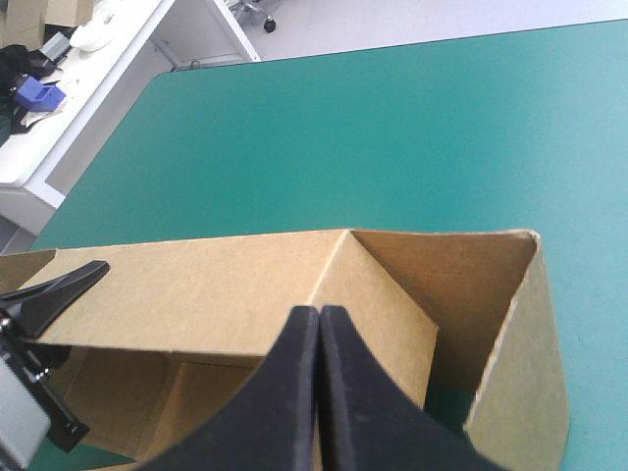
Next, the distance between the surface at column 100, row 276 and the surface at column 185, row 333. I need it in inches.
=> approx. 5.3 in
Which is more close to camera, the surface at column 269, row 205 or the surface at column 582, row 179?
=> the surface at column 582, row 179
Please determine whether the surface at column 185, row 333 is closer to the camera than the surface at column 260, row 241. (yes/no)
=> yes
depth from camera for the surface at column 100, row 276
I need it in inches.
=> approx. 14.0 in
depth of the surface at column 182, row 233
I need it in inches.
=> approx. 25.2 in
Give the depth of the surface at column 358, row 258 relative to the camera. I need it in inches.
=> approx. 11.5 in
